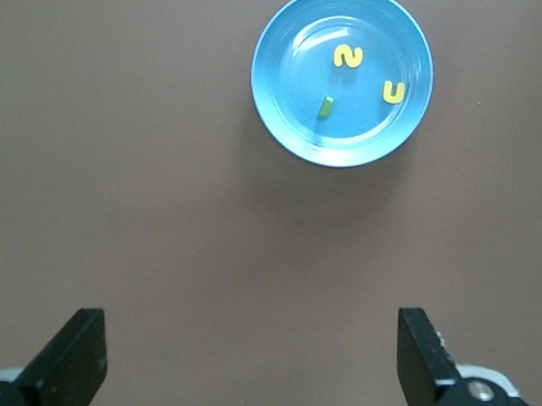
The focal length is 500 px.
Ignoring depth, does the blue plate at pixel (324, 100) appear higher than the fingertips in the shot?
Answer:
Yes.
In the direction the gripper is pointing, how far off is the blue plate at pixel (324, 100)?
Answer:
40.2 cm.
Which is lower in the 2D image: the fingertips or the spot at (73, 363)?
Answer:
The spot at (73, 363).
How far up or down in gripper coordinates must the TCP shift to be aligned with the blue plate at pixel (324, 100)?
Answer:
Up: 6.2 cm.
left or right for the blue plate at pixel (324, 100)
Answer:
Right.
